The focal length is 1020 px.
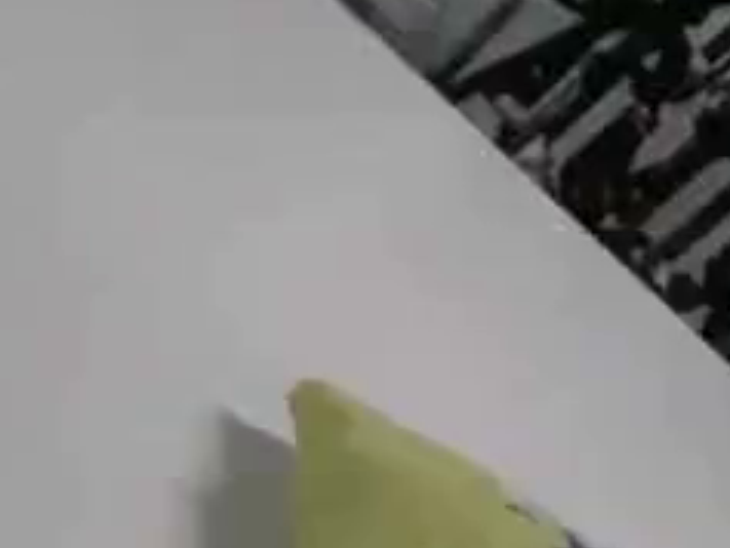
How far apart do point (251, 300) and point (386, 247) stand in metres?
0.109

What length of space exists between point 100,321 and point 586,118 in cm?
101.7

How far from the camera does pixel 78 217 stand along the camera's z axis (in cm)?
26.7

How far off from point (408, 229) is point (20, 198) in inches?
8.04

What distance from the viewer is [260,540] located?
0.760ft

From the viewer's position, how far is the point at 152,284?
0.887ft

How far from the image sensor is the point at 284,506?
246mm

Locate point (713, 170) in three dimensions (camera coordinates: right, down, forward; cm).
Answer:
(45.7, -13.3, 134.0)

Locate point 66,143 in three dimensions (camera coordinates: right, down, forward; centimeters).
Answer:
(-8.2, -3.5, 28.6)

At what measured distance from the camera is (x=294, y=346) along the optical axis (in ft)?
0.990

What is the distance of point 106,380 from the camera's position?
0.232 metres

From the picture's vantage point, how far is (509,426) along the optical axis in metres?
0.375

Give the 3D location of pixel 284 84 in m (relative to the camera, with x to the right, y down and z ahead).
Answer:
(-0.033, -0.078, 0.435)

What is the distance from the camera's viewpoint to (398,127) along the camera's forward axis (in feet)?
1.664

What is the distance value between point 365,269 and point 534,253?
7.59 inches

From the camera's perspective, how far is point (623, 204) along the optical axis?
4.232 feet

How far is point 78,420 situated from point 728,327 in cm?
139.0
